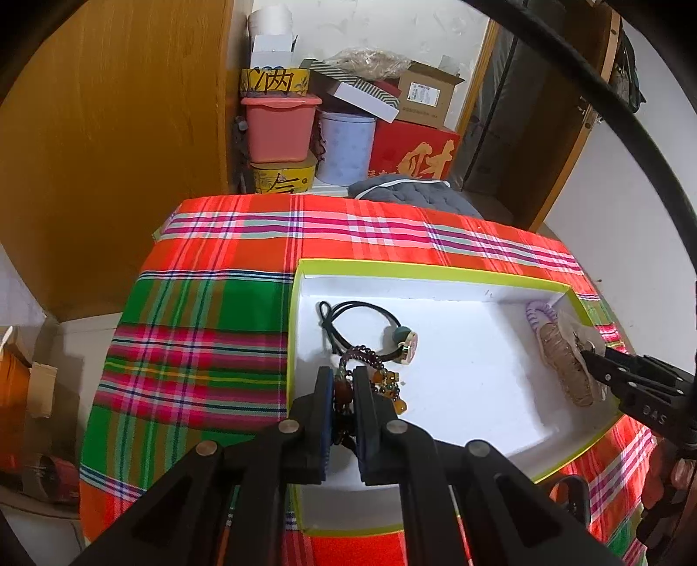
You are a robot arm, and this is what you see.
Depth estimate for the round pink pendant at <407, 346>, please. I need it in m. Around 0.160 metres.
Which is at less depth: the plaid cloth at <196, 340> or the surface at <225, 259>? Looks like the plaid cloth at <196, 340>.
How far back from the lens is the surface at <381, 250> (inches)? About 9.3 inches.
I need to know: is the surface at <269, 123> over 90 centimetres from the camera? no
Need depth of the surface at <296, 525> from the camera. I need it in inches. Estimated at 3.8 inches.
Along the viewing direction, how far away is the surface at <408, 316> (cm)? 18.8 centimetres from the camera.
